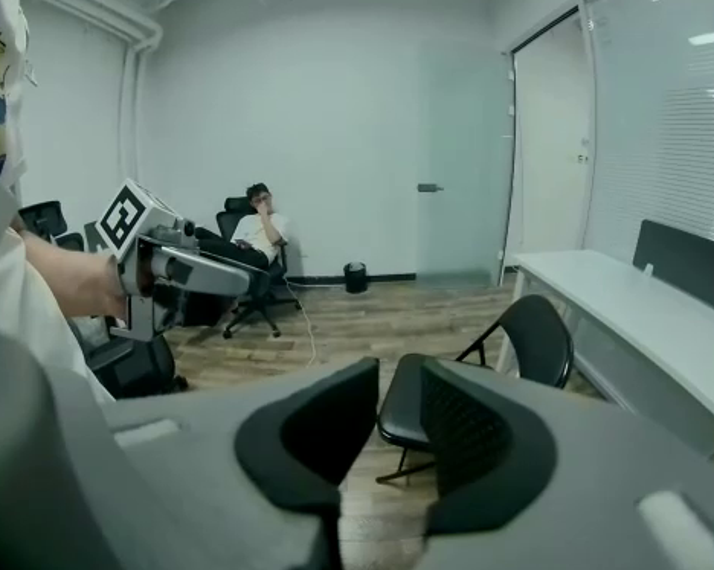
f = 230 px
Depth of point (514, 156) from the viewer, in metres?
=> About 1.569 m
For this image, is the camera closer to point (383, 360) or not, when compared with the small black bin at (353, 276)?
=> Yes
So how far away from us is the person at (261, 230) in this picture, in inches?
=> About 72.1 in
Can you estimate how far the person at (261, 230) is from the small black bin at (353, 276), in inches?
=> About 36.6 in
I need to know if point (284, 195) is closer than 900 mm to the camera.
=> No
